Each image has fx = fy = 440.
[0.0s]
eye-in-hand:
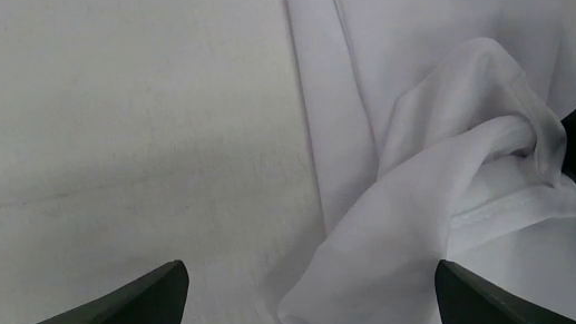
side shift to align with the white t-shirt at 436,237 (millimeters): 47 to the right
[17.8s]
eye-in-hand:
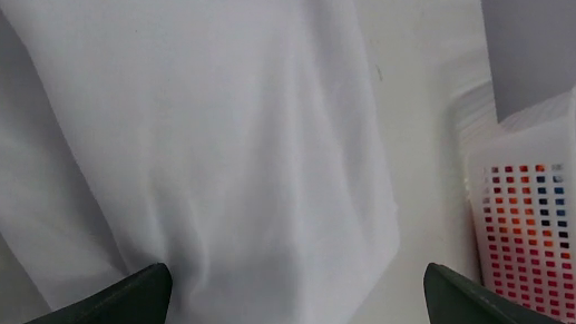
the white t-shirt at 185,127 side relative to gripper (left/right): left
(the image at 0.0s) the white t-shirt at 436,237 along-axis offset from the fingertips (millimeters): 8
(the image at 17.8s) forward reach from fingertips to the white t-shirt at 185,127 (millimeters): 37
